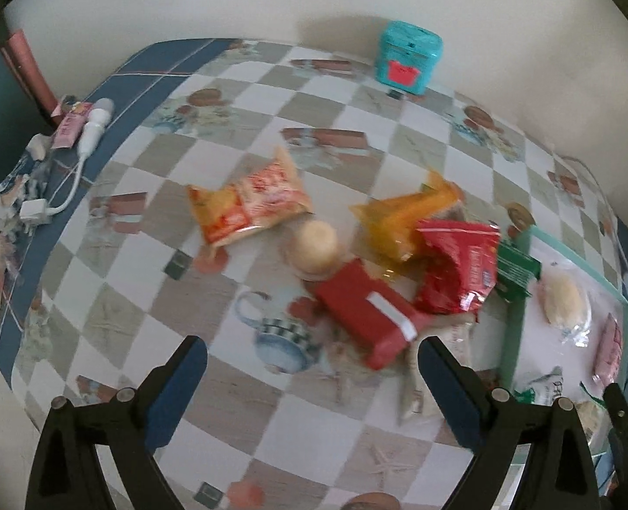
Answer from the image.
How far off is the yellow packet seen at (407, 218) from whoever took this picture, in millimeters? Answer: I'd say 185 millimeters.
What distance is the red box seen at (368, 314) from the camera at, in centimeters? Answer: Somewhere near 17.1 centimeters.
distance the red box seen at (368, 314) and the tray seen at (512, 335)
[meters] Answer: About 0.146 meters.
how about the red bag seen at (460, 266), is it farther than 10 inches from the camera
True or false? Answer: False
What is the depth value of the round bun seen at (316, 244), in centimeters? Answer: Roughly 18.7 centimeters.
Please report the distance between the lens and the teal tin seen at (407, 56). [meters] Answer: It's about 0.254 meters away.
